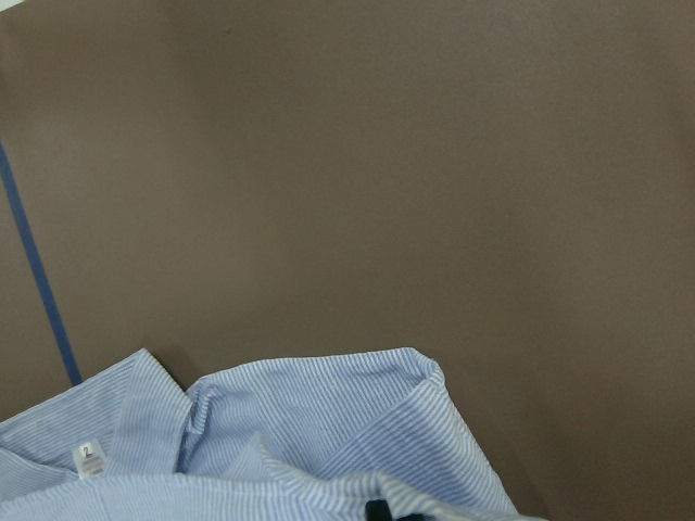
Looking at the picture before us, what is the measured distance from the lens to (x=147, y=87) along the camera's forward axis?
0.30 m

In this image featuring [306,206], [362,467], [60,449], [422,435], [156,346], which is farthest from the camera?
[60,449]

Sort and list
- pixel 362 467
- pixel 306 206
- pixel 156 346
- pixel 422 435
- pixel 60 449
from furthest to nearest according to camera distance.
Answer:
pixel 60 449 → pixel 156 346 → pixel 306 206 → pixel 362 467 → pixel 422 435

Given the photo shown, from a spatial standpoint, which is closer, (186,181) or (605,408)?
(605,408)

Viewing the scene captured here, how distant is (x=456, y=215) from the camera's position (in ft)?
0.83

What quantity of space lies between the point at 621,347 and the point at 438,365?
0.09 metres

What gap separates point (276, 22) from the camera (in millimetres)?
273

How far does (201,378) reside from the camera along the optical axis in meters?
0.30

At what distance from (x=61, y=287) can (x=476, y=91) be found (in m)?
0.28

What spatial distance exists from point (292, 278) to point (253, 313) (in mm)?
33

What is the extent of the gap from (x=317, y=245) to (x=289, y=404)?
0.306 ft

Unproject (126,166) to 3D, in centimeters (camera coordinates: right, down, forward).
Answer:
(-13.6, -5.6, 30.7)

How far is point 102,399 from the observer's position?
0.32 metres

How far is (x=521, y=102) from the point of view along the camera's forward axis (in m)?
0.24

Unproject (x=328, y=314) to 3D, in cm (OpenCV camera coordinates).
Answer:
(-1.1, 3.1, 27.7)

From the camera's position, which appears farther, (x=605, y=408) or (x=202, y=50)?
(x=202, y=50)

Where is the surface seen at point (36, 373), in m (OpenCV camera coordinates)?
(-0.214, 0.079, 0.342)

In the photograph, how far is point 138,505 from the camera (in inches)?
9.15

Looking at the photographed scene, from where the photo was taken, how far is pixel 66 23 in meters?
0.31

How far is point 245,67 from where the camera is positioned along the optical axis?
0.28 m

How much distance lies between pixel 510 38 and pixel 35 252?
317 mm

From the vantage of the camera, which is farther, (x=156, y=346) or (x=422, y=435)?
(x=156, y=346)

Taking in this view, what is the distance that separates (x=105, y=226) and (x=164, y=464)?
15.3 cm
